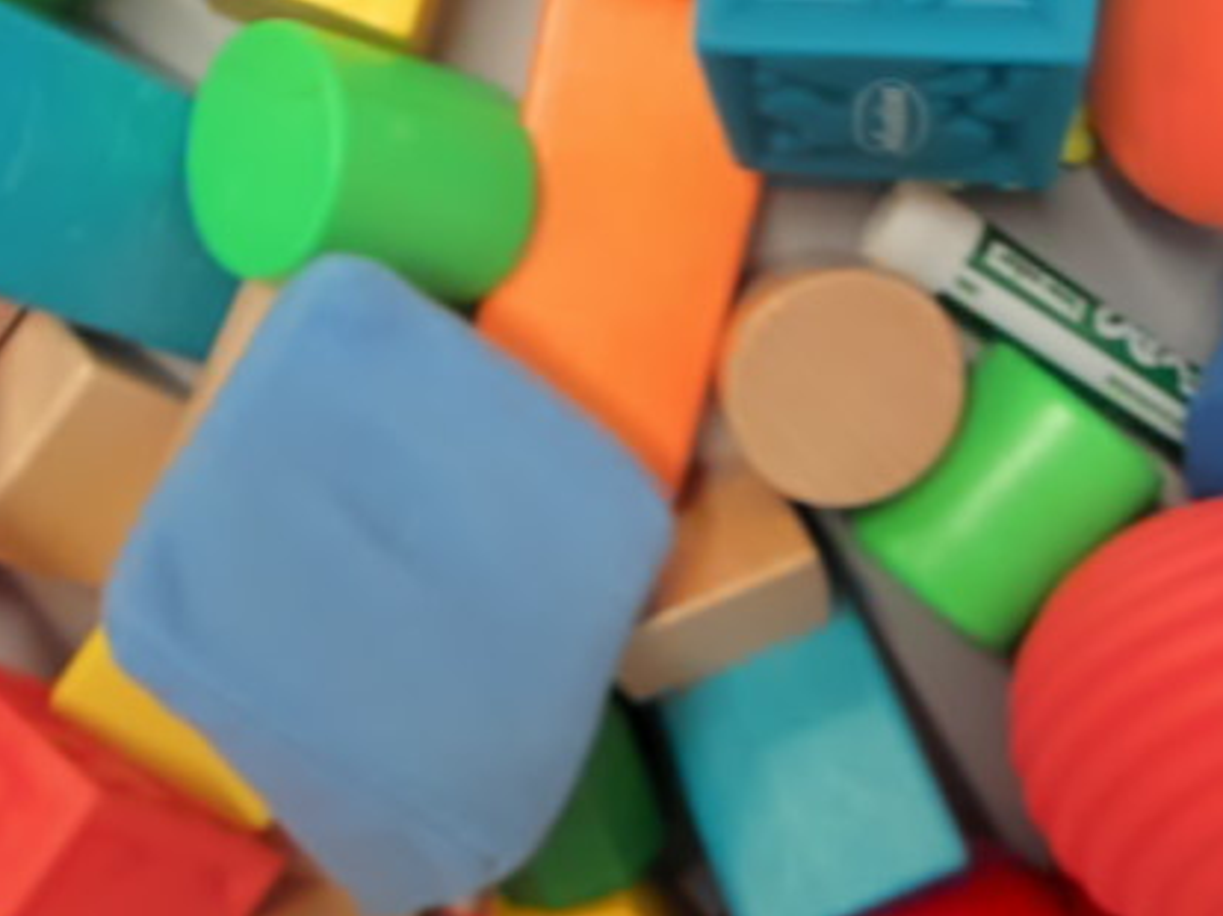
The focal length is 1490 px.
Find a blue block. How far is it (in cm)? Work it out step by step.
Pixel: (19, 178)
Edges: (21, 300), (104, 50)
Apparent span = sqrt((104 - 21)^2 + (300 - 50)^2) = 263 px
Real span: about 4.4 cm
Depth = focal length * real span / apparent span = 1490 * 4.4 / 263 = 24.9 cm
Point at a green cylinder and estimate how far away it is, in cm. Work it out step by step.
Pixel: (332, 143)
Edges: (189, 140), (532, 179)
Apparent span = sqrt((532 - 189)^2 + (179 - 140)^2) = 345 px
Real span: about 5.9 cm
Depth = focal length * real span / apparent span = 1490 * 5.9 / 345 = 25.5 cm
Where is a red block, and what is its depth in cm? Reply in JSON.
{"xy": [110, 890], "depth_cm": 25.3}
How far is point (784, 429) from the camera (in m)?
0.263
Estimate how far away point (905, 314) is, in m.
0.258
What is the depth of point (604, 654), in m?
0.236
